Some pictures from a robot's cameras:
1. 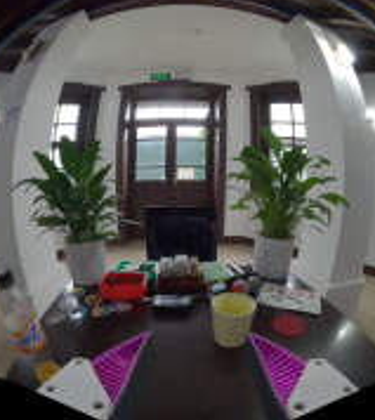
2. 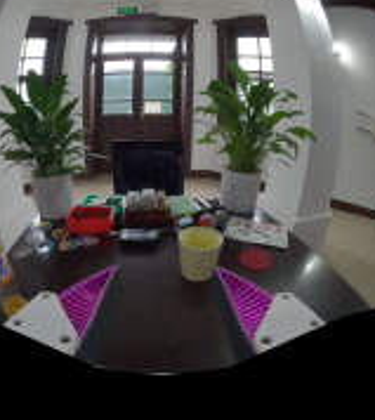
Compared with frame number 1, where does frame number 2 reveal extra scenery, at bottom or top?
bottom
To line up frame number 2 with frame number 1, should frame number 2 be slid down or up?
down
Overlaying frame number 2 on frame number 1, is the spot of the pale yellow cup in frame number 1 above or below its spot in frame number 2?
below
